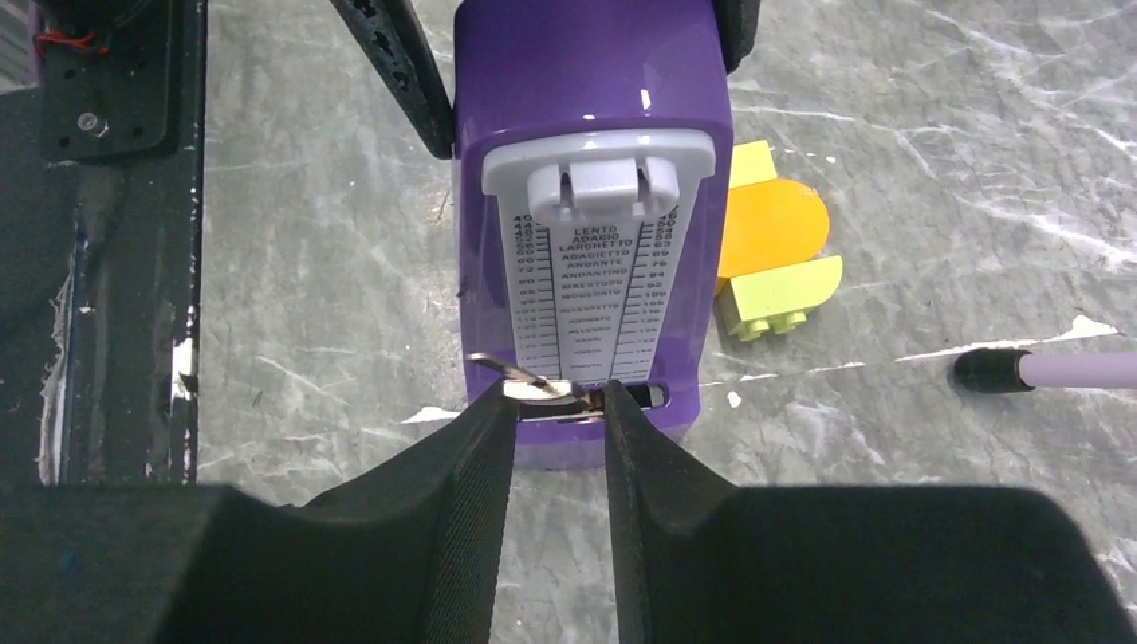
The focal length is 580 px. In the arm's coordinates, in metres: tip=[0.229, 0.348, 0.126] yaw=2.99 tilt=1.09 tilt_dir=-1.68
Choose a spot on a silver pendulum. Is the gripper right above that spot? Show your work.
Silver pendulum: at (536, 389)
Where the gripper would land: (556, 392)
Offset right in the picture ≈ -0.004 m
Offset up in the picture ≈ 0.001 m
Picture right, in the arm's axes = (cos(yaw), sin(yaw)) = (cos(2.99), sin(2.99)) = (-0.989, 0.151)
Picture up, in the arm's axes = (-sin(yaw), cos(yaw)) = (-0.151, -0.989)
Move = offset right · picture right + offset up · picture up = -0.004 · (-0.989, 0.151) + 0.001 · (-0.151, -0.989) = (0.004, -0.002) m
Goal = tip + move = (0.229, 0.348) + (0.004, -0.002) = (0.233, 0.346) m
Length of the move = √(0.004² + (-0.002)²) = 0.004 m
Lined up (within 0.02 m)? 0.004 < 0.02, so yes
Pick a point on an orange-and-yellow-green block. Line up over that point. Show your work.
Orange-and-yellow-green block: at (771, 255)
Where the gripper would land: (556, 392)
Offset right in the picture ≈ 0.080 m
Offset up in the picture ≈ 0.066 m
Picture right, in the arm's axes = (cos(yaw), sin(yaw)) = (cos(2.99), sin(2.99)) = (-0.989, 0.151)
Picture up, in the arm's axes = (-sin(yaw), cos(yaw)) = (-0.151, -0.989)
Move = offset right · picture right + offset up · picture up = 0.080 · (-0.989, 0.151) + 0.066 · (-0.151, -0.989) = (-0.089, -0.053) m
Goal = tip + move = (0.229, 0.348) + (-0.089, -0.053) = (0.140, 0.295) m
Length of the move = √((-0.089)² + (-0.053)²) = 0.104 m
Lined up before moving (within 0.02 m)? 0.104 ≥ 0.02, so no
